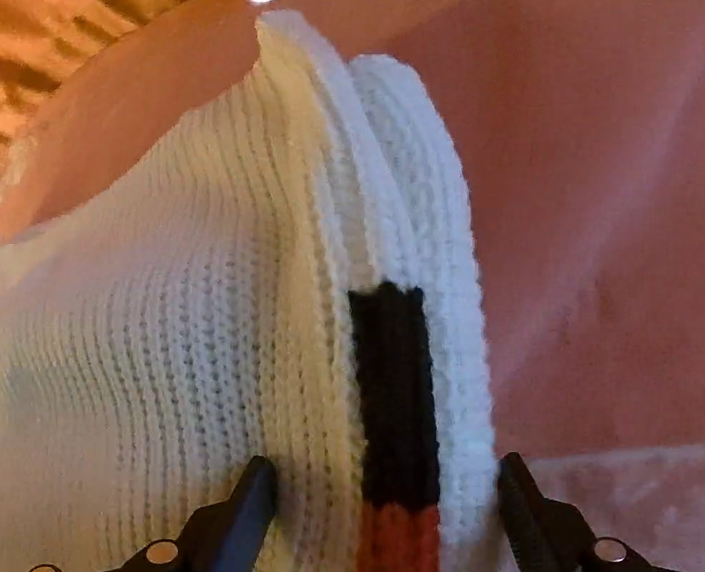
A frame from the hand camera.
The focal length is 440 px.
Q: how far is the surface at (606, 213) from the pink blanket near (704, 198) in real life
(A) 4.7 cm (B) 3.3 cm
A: B
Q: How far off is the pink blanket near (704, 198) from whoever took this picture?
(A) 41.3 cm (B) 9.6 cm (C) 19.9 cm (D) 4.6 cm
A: B
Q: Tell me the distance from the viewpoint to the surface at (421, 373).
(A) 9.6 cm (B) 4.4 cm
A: A
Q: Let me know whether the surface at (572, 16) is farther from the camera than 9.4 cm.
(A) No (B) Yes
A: B
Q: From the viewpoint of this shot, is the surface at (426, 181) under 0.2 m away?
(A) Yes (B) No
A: A
